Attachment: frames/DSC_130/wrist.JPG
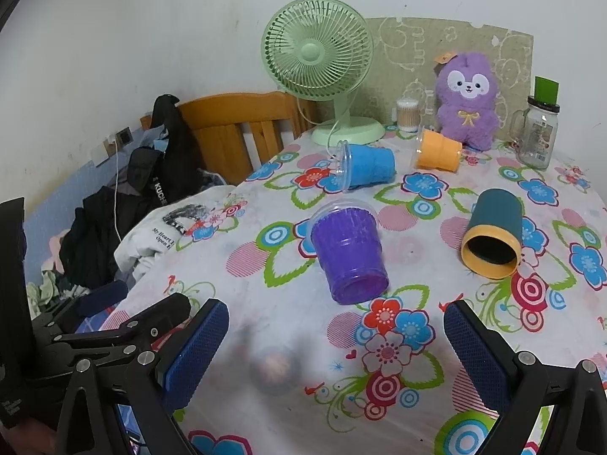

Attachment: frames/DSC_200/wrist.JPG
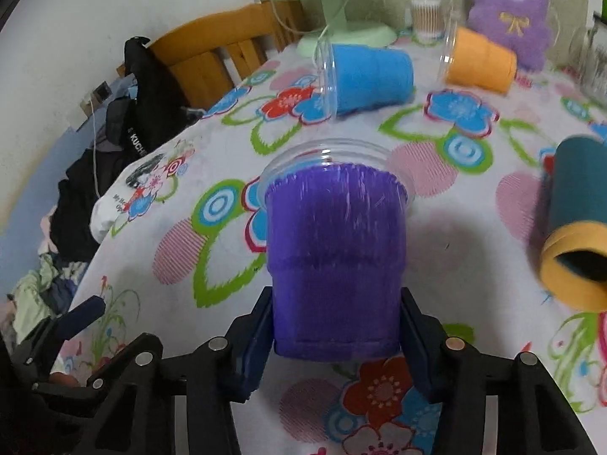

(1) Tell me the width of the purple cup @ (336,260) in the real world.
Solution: Edge to edge, the purple cup @ (336,260) spans 0.05 m.
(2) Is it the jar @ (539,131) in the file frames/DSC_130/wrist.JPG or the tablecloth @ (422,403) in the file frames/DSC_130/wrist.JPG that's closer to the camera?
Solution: Of the tablecloth @ (422,403) in the file frames/DSC_130/wrist.JPG and the jar @ (539,131) in the file frames/DSC_130/wrist.JPG, the one nearer the lens is the tablecloth.
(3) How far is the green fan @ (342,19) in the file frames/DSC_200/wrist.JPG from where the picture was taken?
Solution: The range from the camera to the green fan @ (342,19) in the file frames/DSC_200/wrist.JPG is 0.33 m.
